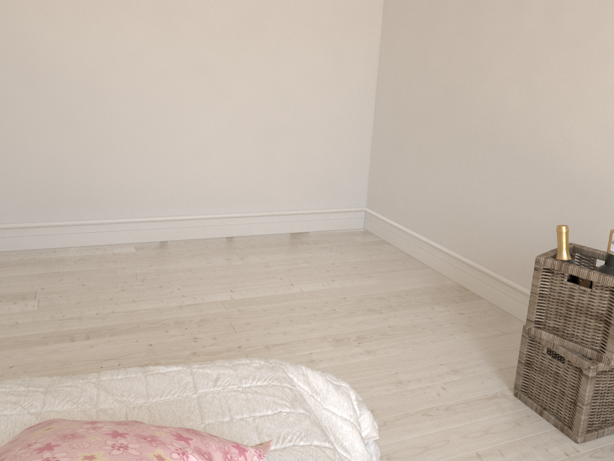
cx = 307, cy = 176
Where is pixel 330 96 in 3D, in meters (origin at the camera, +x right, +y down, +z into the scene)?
(0.16, -0.54, 3.56)

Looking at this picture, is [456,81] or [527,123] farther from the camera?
[456,81]

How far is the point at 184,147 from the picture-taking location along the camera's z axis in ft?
10.7

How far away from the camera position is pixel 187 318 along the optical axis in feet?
7.56

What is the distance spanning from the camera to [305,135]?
3.55m

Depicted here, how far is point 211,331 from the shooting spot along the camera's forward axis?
86.6 inches

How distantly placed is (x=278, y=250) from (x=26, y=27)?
186 cm

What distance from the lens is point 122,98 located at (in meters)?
3.05

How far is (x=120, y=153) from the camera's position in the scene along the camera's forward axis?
3109 mm

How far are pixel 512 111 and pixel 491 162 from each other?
0.28 meters

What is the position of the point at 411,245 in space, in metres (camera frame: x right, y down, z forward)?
(0.65, 0.43, 3.30)

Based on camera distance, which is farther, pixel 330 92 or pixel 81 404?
pixel 330 92

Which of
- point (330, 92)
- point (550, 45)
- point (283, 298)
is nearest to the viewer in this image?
point (550, 45)

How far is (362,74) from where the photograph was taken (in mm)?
3624

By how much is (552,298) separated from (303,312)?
111 cm

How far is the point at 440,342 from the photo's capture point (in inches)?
87.8

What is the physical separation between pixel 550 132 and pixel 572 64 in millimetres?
303

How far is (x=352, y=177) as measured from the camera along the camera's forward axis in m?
3.75

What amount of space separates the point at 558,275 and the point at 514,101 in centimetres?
108

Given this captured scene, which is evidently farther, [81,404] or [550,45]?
[550,45]

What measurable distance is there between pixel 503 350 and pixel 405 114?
64.3 inches

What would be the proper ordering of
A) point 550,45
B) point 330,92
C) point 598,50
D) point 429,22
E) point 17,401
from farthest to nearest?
point 330,92
point 429,22
point 550,45
point 598,50
point 17,401

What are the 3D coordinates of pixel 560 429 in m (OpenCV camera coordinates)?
(0.81, 0.81, 1.70)
